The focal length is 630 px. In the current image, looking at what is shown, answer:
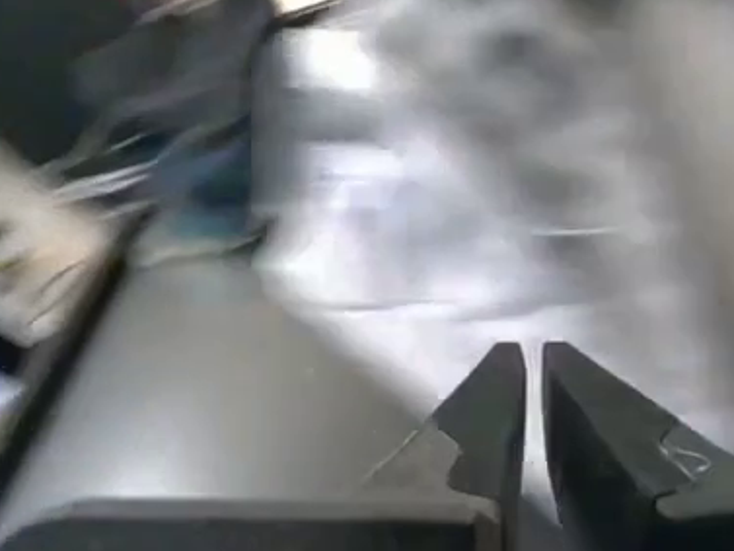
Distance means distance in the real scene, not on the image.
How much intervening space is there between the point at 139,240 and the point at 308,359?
0.822 ft

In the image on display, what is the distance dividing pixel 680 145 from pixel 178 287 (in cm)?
40.3

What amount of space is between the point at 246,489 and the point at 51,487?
6.79 inches

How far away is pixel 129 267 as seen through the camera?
1.984 ft

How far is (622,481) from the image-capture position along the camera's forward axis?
0.061 metres

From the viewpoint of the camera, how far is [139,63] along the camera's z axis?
61.4cm

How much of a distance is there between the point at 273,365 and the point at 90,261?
25.3 cm

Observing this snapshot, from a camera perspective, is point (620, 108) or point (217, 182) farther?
point (217, 182)

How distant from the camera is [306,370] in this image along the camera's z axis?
42.1cm

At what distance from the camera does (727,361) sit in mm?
282

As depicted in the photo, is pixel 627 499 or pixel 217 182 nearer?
pixel 627 499

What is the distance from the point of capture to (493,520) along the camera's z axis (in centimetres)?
3.5

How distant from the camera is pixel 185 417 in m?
0.453

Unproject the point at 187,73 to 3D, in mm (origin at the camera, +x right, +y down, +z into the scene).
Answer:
(-155, -180, 587)

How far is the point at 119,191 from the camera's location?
494mm

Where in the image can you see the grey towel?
(433, 156)

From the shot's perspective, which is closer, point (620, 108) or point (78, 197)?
point (620, 108)

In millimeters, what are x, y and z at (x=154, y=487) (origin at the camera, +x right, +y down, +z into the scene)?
(-131, 134, 430)
